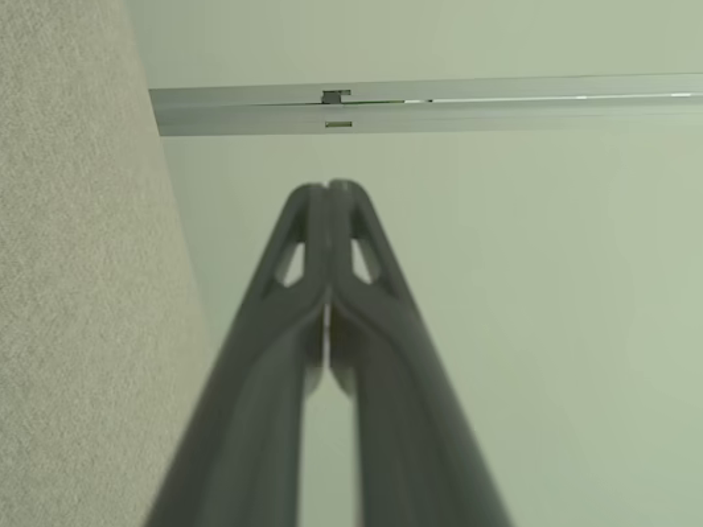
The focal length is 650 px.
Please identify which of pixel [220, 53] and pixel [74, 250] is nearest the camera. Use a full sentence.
Between pixel [220, 53] and pixel [74, 250], the one that comes first in depth is pixel [74, 250].
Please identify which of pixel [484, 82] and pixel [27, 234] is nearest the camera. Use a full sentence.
Between pixel [484, 82] and pixel [27, 234], the one that comes first in depth is pixel [27, 234].
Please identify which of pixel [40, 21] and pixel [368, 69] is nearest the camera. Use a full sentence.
Between pixel [40, 21] and pixel [368, 69], the one that comes first in depth is pixel [40, 21].
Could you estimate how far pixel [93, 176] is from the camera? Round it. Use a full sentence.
The camera's distance to pixel [93, 176] comes out to 33 centimeters.
